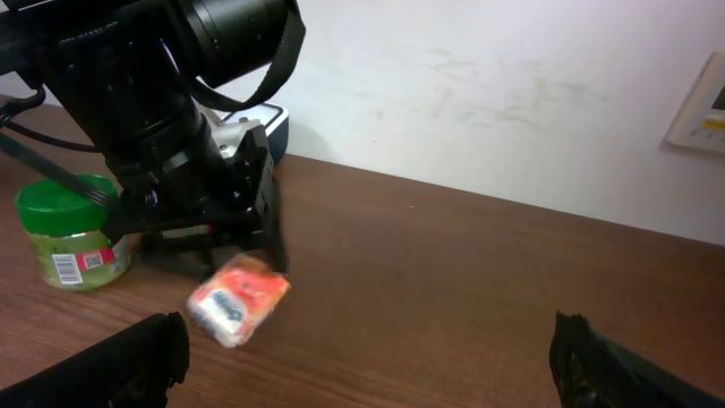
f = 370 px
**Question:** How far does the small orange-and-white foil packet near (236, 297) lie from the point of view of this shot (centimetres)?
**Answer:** Close to 30.3 cm.

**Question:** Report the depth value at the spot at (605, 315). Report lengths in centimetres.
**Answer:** 39.0 cm, roughly.

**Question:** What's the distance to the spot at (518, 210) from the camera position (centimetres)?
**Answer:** I'd say 58.9 cm.

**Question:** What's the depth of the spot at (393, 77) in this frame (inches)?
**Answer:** Close to 22.3 in.

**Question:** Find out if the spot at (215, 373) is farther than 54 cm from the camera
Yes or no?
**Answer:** no

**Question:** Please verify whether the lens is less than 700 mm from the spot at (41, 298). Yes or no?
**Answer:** yes

